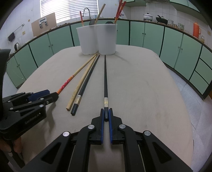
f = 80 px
Prompt: In three-dimensional space, how far apart are the spot at pixel x=104, y=154 and the black chopstick at pixel x=105, y=79?
Response: Looks like 14.7 centimeters.

Prompt: Range to the spot at pixel x=68, y=119?
Response: I'd estimate 12.0 centimeters.

Prompt: The black chopstick at pixel x=105, y=79 — depth?
Response: It's about 18.1 centimeters away.

Prompt: The spot at pixel x=155, y=37 is how far from the camera?
Response: Roughly 110.2 centimeters from the viewpoint.

Prompt: What's the camera depth reading for the spot at pixel x=79, y=72?
Response: The depth is 21.4 centimeters.

Prompt: Would the spot at pixel x=108, y=125 be farther from the viewpoint than the spot at pixel x=70, y=97? (yes/no)
Response: no

